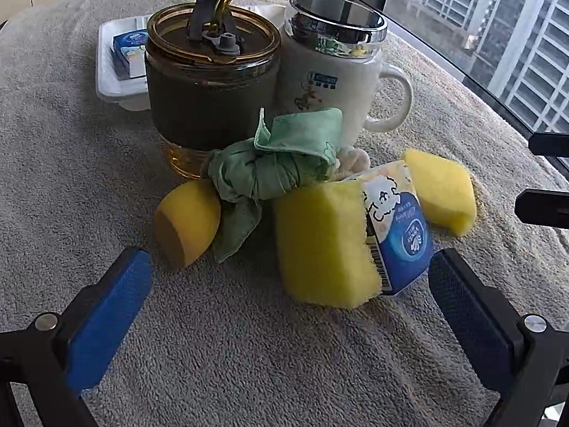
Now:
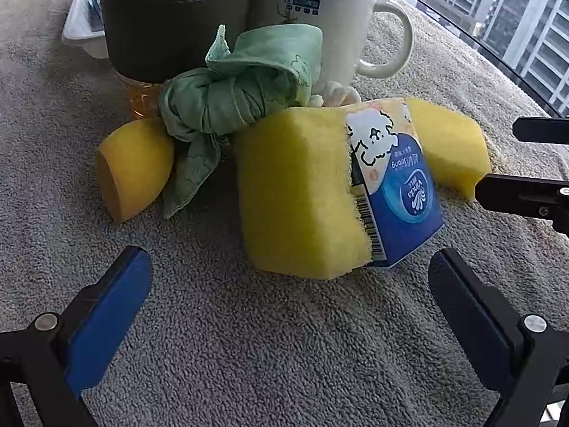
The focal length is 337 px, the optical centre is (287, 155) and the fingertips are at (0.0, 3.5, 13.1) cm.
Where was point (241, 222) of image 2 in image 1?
[280, 266]
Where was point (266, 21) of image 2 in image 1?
[291, 94]
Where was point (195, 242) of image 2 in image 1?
[242, 281]
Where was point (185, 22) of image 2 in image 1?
[228, 104]
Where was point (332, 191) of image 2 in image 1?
[352, 244]
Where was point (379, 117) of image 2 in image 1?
[386, 182]
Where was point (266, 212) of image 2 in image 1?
[303, 260]
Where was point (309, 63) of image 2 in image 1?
[334, 145]
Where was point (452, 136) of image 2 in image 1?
[444, 184]
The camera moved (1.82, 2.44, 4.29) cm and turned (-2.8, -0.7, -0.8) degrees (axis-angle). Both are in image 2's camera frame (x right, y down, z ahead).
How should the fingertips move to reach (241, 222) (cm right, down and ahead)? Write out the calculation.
Same point in image 1: (280, 266)
Lens distortion: small
Without the rotation = (280, 266) rotated by (2.8, 0.7, 0.8) degrees = (283, 248)
Parallax in x = 283 - 241 = 42 px
Pixels from centre = 283 - 287 = -4 px
Depth = (focal length * move right - pixels from centre * move ahead) / parallax = (337 * 1.82 - (-4) * 4.29) / 42 = (613.34 - (-17.16)) / 42 = 630.5 / 42 = 15.0 cm
Right of the camera = (x - centre x) * depth / focal length = (241 - 287) * 15.0 / 337 = -2.0 cm
Down from the camera = (y - centre y) * depth / focal length = (222 - 155) * 15.0 / 337 = 3.0 cm
From the fingertips = (right, down, depth) - fingertips = (-2.0, 3.0, 15.0) - (0.0, 3.5, 13.1) = (-2.0, -0.5, 1.9) cm
Between the fingers? no
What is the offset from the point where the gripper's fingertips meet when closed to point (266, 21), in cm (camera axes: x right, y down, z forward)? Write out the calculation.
Same point in image 1: (291, 94)
Lens distortion: too large to triangulate
Depth ~ 19.3 cm
Right of the camera ~ -1.3 cm
Down from the camera ~ -8.1 cm
From the fingertips = (right, down, depth) - fingertips = (-1.3, -8.1, 19.3) - (0.0, 3.5, 13.1) = (-1.3, -11.6, 6.2) cm
Between the fingers? no
